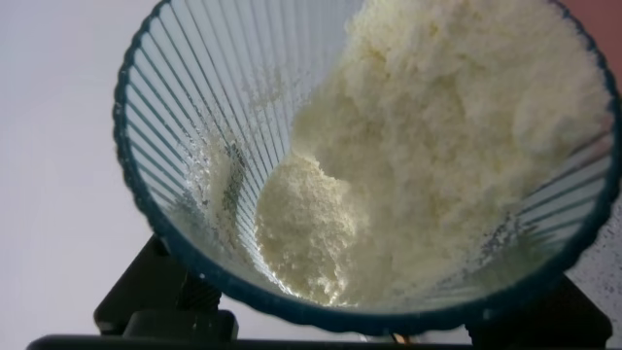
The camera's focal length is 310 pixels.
Operator: please estimate depth for pixel 66,82
I need it in cm. A rough figure will do. Just the number.
Robot: 37
Operator: What depth would a depth sensor at the camera report for pixel 19,104, in cm? A rough figure will do. Just the number.
Robot: 37
Operator: Tell me the distance from the camera to pixel 24,194. I need it in cm. A rough figure will do. Just the number.
Robot: 36
Operator: Does pixel 55,29 lie beyond 23 cm of the camera?
Robot: Yes
Operator: Depth estimate for pixel 40,62, please. I need it in cm. A rough figure will do. Just the number.
Robot: 37
Operator: camera to pixel 34,198 distance pls
I need it in cm. A rough figure will do. Just the number.
Robot: 35
Operator: Can you tell how far pixel 61,305 is from the camera, in cm? A rough figure will do. Just the number.
Robot: 34
